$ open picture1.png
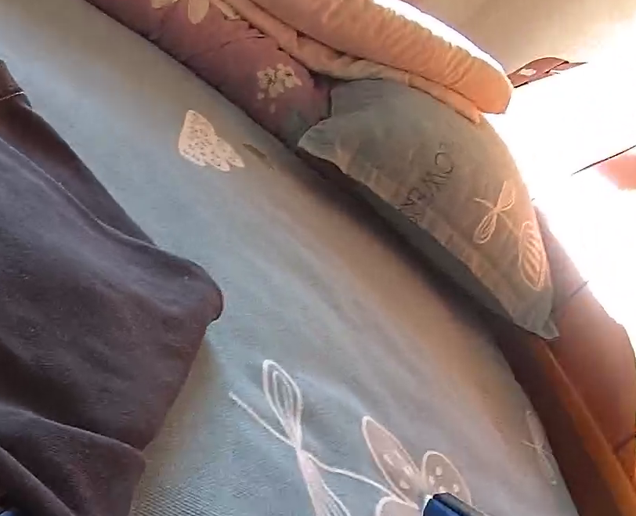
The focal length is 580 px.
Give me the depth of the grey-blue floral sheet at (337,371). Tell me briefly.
Roughly 36.9 cm from the viewpoint.
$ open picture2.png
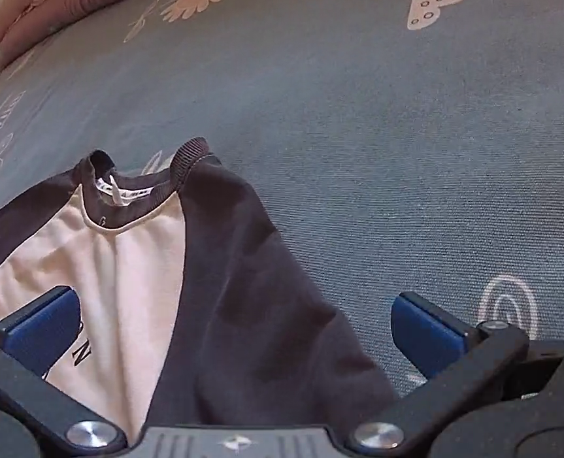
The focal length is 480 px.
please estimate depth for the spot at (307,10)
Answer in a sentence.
It's about 42.4 cm away.
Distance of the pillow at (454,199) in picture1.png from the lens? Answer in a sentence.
Its depth is about 72.6 cm.
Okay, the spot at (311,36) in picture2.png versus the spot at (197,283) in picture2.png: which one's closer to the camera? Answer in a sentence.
The spot at (197,283) in picture2.png sits closer.
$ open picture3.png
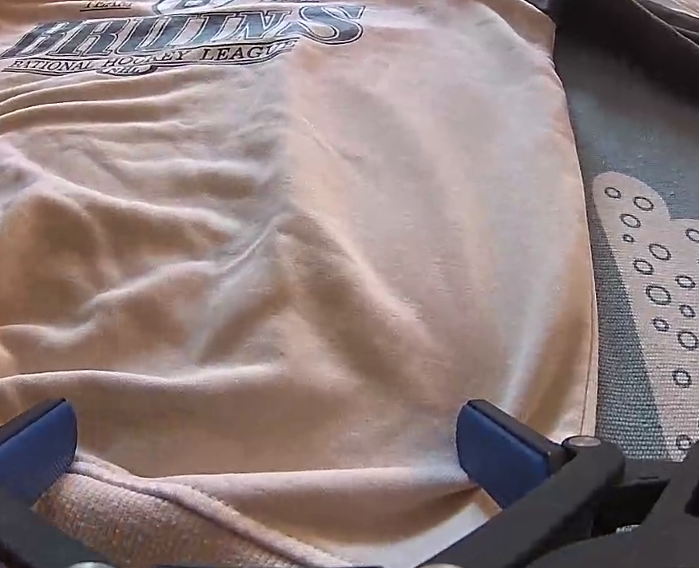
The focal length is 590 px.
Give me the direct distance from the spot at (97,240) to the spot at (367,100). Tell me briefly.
Looks like 13.4 cm.
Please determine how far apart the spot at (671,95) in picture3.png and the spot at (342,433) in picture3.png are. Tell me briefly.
Around 26.1 cm, point to point.
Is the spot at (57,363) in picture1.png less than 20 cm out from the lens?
Yes
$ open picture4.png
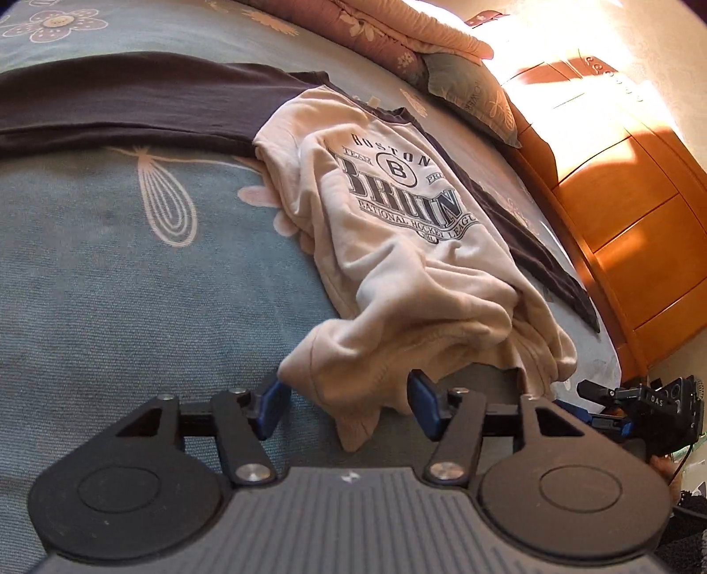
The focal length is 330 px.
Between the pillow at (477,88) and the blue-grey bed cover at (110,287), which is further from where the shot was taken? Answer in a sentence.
The pillow, it's more distant.
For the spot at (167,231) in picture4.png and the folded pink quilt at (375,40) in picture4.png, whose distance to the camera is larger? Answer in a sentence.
My answer is the folded pink quilt at (375,40) in picture4.png.
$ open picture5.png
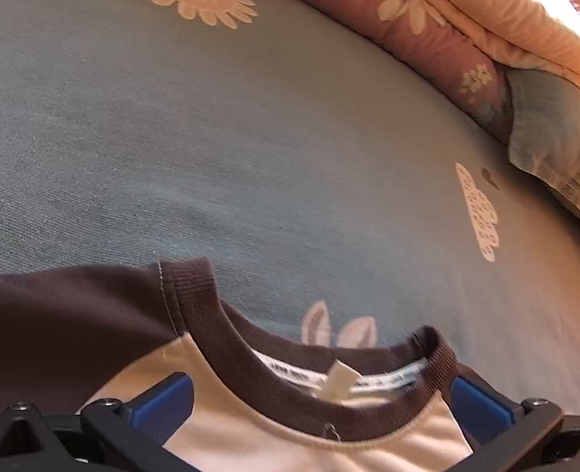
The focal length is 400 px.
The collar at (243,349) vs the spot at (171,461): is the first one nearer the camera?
No
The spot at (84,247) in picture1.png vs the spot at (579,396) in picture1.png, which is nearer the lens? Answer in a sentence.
It looks like the spot at (84,247) in picture1.png is nearer.
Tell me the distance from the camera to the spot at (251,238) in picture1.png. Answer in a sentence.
That's 42.1 cm.
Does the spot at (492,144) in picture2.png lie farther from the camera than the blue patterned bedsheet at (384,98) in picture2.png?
No
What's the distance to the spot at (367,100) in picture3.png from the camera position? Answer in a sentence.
It's 25.7 cm away.
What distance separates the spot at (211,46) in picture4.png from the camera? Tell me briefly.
31.4 cm or so.
